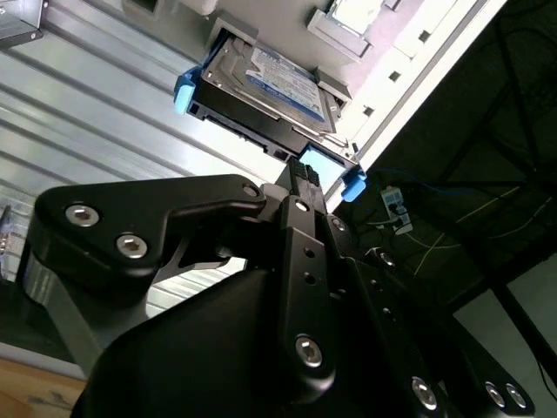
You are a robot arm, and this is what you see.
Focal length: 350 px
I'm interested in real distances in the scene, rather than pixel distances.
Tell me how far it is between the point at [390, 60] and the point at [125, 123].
26.8 centimeters
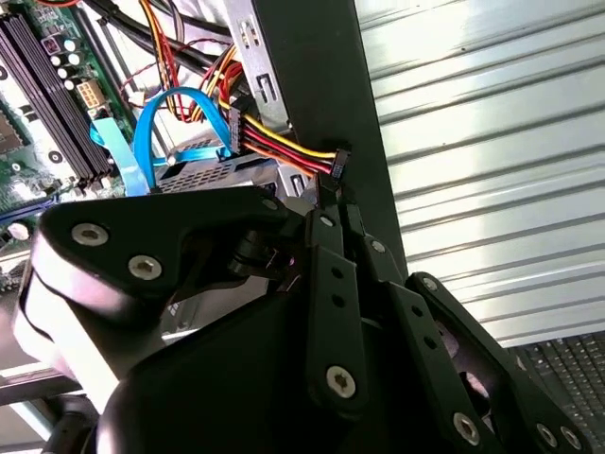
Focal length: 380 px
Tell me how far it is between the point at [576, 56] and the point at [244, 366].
37.2 centimeters
